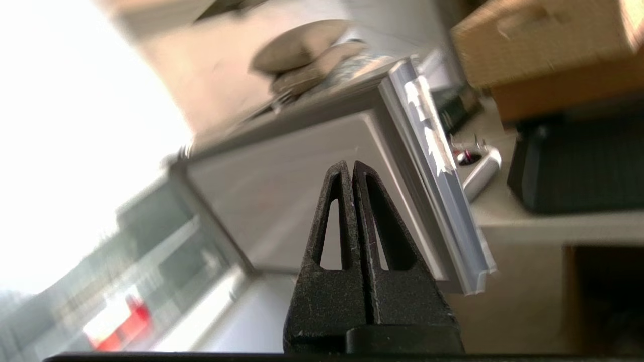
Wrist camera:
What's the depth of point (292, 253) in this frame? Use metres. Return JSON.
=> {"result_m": 0.679}
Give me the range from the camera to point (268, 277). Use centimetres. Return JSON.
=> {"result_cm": 85.7}
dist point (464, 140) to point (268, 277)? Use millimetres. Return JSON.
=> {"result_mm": 618}
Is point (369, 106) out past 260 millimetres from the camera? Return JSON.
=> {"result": true}
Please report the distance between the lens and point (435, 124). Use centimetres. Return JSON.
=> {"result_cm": 40.9}
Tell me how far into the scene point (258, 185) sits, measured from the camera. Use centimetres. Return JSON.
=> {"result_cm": 61.3}
